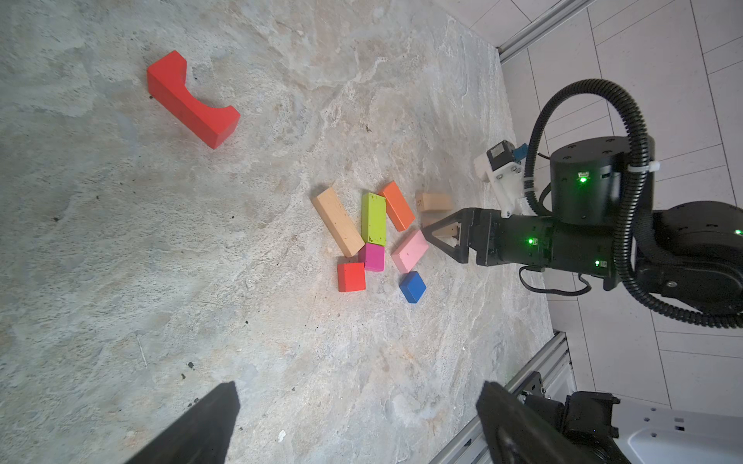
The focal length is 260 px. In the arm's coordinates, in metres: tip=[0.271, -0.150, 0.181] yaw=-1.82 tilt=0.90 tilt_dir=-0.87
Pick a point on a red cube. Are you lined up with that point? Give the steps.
Red cube: at (352, 277)
Going straight down, the gripper lands at: (238, 346)
Error right in the image ~ 0.111 m
Error up in the image ~ 0.063 m
Image right, in the arm's axes = (cos(yaw), sin(yaw)) = (cos(-1.82), sin(-1.82)) = (-0.247, -0.969)
Image up, in the arm's axes = (-sin(yaw), cos(yaw)) = (0.969, -0.247)
Move = error right * image right + error up * image up = 0.111 * (-0.247, -0.969) + 0.063 * (0.969, -0.247) = (0.034, -0.123) m
Target = tip + move = (0.271, -0.150) + (0.034, -0.123) = (0.305, -0.273) m
Length of the move = sqrt(0.034**2 + (-0.123)**2) = 0.128 m
Lined up (within 0.02 m)? 0.128 >= 0.02, so no
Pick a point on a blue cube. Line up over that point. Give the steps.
Blue cube: at (414, 287)
Going straight down, the gripper lands at: (238, 346)
Error right in the image ~ 0.213 m
Error up in the image ~ 0.057 m
Image right, in the arm's axes = (cos(yaw), sin(yaw)) = (cos(-1.82), sin(-1.82)) = (-0.247, -0.969)
Image up, in the arm's axes = (-sin(yaw), cos(yaw)) = (0.969, -0.247)
Move = error right * image right + error up * image up = 0.213 * (-0.247, -0.969) + 0.057 * (0.969, -0.247) = (0.003, -0.220) m
Target = tip + move = (0.271, -0.150) + (0.003, -0.220) = (0.274, -0.370) m
Length of the move = sqrt(0.003**2 + (-0.220)**2) = 0.220 m
Already lined up (within 0.02 m)? 0.220 >= 0.02, so no
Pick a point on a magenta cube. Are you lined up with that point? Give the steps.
Magenta cube: at (372, 252)
Going straight down, the gripper lands at: (238, 346)
Error right in the image ~ 0.139 m
Error up in the image ~ 0.093 m
Image right, in the arm's axes = (cos(yaw), sin(yaw)) = (cos(-1.82), sin(-1.82)) = (-0.247, -0.969)
Image up, in the arm's axes = (-sin(yaw), cos(yaw)) = (0.969, -0.247)
Move = error right * image right + error up * image up = 0.139 * (-0.247, -0.969) + 0.093 * (0.969, -0.247) = (0.056, -0.158) m
Target = tip + move = (0.271, -0.150) + (0.056, -0.158) = (0.327, -0.308) m
Length of the move = sqrt(0.056**2 + (-0.158)**2) = 0.168 m
Lined up (within 0.02 m)? 0.168 >= 0.02, so no
